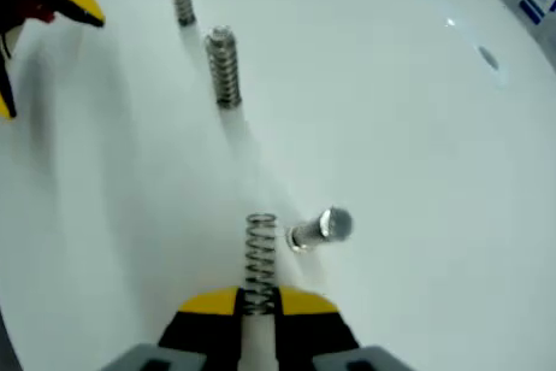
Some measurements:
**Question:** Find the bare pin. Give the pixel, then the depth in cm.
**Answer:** (321, 228), 7.7 cm

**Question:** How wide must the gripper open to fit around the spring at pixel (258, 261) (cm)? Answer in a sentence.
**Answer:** I'd say 1.5 cm.

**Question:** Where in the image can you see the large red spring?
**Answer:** I don't see a large red spring.

